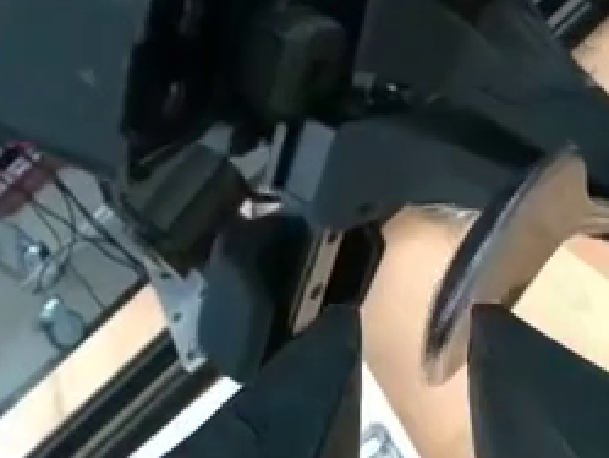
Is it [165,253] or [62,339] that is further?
[62,339]

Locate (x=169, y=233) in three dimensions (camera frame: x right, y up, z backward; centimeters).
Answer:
(-8.9, -0.3, -53.8)

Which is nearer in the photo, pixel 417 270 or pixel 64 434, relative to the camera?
pixel 417 270

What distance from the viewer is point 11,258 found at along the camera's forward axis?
2717 mm

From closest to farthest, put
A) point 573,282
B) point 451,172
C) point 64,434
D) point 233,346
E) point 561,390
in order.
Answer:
point 561,390 < point 451,172 < point 233,346 < point 573,282 < point 64,434

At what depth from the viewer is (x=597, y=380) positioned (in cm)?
7.7

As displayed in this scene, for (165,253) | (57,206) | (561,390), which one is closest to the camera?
(561,390)

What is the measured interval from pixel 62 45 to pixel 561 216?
9.7 centimetres

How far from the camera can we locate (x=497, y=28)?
17.8 cm

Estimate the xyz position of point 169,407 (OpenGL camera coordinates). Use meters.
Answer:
(-0.099, -0.133, -0.603)

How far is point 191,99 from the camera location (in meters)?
0.173

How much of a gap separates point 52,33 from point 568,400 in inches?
4.57

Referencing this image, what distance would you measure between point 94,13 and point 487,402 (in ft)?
0.323

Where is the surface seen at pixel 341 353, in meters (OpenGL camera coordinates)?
(0.004, -0.013, -0.085)

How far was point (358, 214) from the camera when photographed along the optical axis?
190mm

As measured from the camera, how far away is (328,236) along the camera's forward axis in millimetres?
216

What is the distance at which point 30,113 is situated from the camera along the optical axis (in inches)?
6.18

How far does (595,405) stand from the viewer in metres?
0.072

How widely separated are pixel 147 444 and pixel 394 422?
0.687 feet

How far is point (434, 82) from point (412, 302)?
379 millimetres

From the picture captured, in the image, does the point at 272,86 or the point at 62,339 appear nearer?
the point at 272,86

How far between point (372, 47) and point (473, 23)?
0.093 ft

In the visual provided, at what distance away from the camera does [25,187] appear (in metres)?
2.600
